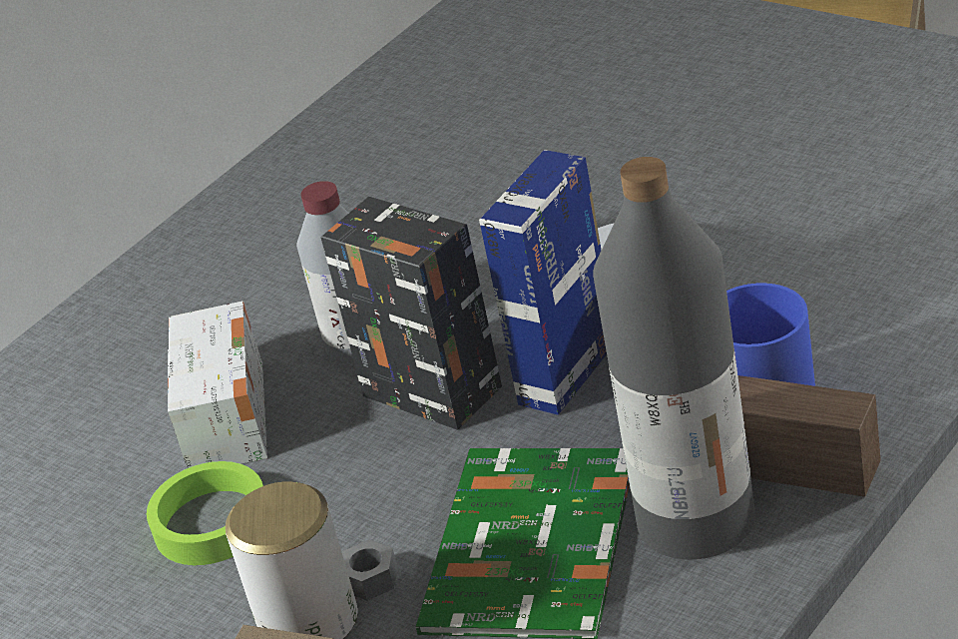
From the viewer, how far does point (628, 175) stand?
54.13 inches

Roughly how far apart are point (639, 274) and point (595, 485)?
0.850 ft

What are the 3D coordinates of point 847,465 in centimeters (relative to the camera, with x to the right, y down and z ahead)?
(26.9, 10.7, 153.4)

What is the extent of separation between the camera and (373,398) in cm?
173.9

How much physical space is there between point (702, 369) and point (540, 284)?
0.735ft

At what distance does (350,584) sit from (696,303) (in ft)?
1.112

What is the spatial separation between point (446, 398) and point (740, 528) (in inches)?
10.87

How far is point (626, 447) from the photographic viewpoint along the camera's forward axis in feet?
4.921

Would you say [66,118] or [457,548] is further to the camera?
[66,118]

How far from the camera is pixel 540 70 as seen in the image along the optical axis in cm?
212.4

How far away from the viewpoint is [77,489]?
1715mm

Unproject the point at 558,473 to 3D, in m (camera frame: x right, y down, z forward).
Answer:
(0.061, 0.118, 1.613)

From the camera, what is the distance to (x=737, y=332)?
5.417 ft

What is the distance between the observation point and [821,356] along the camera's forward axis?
1685 millimetres

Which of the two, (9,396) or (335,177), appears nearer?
(9,396)

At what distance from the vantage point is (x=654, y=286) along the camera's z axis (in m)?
1.387

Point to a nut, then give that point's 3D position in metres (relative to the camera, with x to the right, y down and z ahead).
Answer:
(367, 560), at (-0.083, 0.180, 1.574)

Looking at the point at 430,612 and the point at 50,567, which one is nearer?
the point at 430,612

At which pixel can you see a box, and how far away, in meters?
(547,279), 1.624 meters
